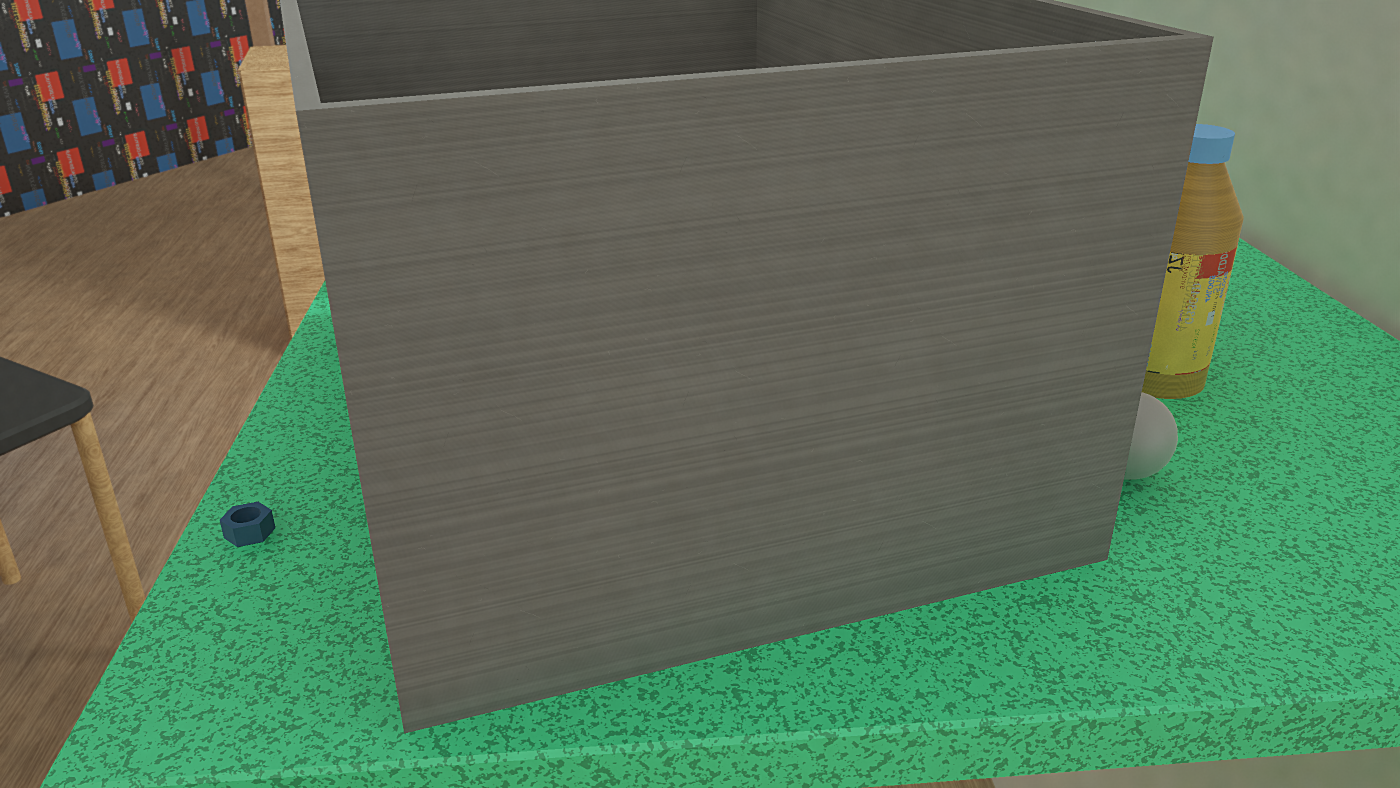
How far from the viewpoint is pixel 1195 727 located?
1.333ft

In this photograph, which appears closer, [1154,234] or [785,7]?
[1154,234]

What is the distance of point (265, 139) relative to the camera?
245.0cm

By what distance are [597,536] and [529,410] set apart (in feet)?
0.187

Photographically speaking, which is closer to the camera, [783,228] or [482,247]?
[482,247]

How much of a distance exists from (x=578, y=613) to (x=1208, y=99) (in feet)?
2.455

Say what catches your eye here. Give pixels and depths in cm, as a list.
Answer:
- nut (247, 524): 49.0 cm

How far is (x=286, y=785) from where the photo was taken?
0.379 m

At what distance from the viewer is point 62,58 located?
3.724 metres

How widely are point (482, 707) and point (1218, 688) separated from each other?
27.1cm

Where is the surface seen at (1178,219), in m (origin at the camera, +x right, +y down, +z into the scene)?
(0.247, -0.090, 0.570)

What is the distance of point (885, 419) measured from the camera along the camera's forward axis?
1.325 ft

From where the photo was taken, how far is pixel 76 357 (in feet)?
8.905

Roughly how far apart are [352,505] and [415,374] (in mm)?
212

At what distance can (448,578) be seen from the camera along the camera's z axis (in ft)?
1.213

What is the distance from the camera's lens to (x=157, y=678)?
418mm

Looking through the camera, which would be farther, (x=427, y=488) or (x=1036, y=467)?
(x=1036, y=467)

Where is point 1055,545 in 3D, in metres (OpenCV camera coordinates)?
(0.150, 0.064, 0.465)
